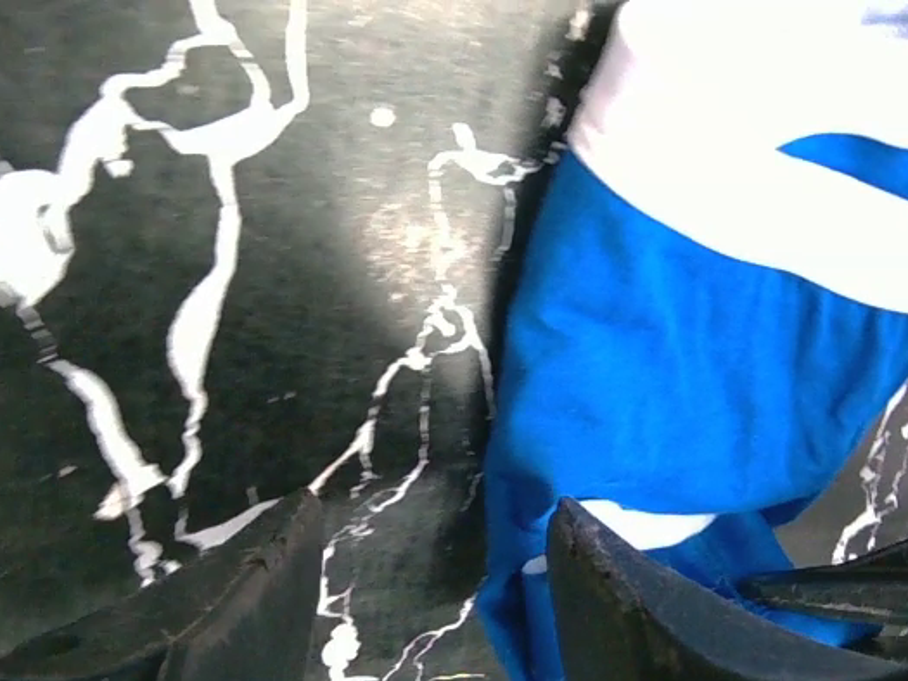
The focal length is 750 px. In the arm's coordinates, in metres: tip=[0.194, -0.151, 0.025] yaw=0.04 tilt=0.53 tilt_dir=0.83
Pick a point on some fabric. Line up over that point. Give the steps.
Fabric: at (728, 315)
Where the gripper would land: (408, 477)
Offset right in the image ≈ 0.062 m
Offset up in the image ≈ 0.035 m
Image right, in the arm's axes = (cos(yaw), sin(yaw)) = (cos(0.04), sin(0.04)) = (0.999, 0.040)
Image up, in the arm's axes = (-sin(yaw), cos(yaw)) = (-0.040, 0.999)
Move = offset right × image right + offset up × image up = 0.062 × (0.999, 0.040) + 0.035 × (-0.040, 0.999) = (0.061, 0.037) m
Target = tip + move = (0.194, -0.151) + (0.061, 0.037) = (0.255, -0.114) m
Length of the move = √(0.061² + 0.037²) = 0.071 m
Lined up to begin with (within 0.02 m)? 0.071 ≥ 0.02, so no
